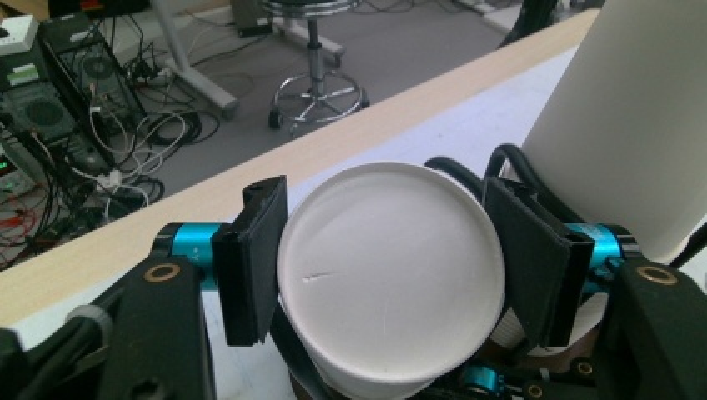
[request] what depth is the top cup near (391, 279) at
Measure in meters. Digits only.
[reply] 0.086
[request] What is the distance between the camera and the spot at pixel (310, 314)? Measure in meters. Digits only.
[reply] 0.083
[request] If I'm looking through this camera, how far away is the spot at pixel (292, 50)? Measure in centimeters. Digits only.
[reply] 178.0
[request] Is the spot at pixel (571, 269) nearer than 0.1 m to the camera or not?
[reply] Yes.
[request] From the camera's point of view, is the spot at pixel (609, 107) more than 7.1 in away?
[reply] No.
